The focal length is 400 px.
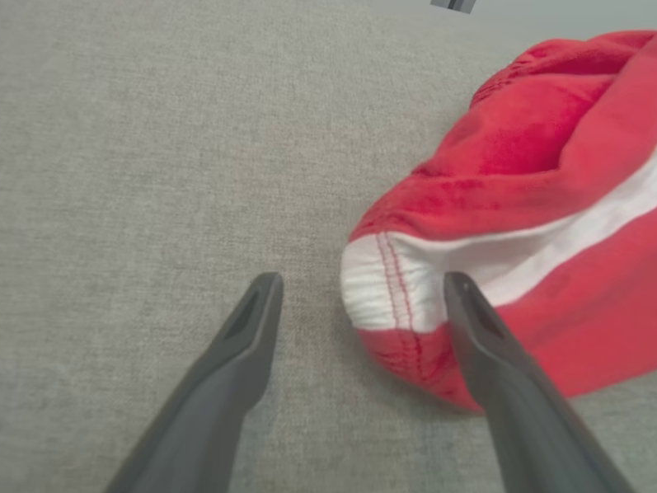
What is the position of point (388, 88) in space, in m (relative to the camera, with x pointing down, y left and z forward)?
(-0.082, -0.032, 0.211)

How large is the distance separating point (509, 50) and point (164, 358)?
29.6 cm

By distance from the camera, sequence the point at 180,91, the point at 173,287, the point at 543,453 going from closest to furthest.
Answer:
the point at 543,453, the point at 173,287, the point at 180,91

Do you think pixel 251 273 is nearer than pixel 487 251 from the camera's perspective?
No

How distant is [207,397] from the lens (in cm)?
7.1

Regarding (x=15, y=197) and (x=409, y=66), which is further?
(x=409, y=66)

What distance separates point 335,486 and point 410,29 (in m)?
0.27

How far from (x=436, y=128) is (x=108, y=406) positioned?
172mm

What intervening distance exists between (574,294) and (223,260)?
10.6 centimetres

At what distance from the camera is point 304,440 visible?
11.0cm

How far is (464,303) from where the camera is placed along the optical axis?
88 millimetres

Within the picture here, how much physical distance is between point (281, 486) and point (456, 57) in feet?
0.83

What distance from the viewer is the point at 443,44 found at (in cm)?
26.2

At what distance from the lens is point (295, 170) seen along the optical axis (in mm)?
162

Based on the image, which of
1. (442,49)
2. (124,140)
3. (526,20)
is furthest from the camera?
(526,20)

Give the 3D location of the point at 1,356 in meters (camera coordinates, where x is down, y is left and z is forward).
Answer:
(0.028, 0.084, 0.109)

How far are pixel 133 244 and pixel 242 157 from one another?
0.05m

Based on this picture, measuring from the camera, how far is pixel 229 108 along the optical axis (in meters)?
0.18

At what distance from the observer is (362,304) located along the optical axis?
0.10 meters

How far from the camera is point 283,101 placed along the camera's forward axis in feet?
0.61

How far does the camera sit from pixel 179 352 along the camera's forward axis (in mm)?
117

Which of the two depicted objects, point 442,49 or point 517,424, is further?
point 442,49

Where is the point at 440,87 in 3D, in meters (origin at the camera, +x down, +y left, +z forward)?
(-0.088, -0.062, 0.221)
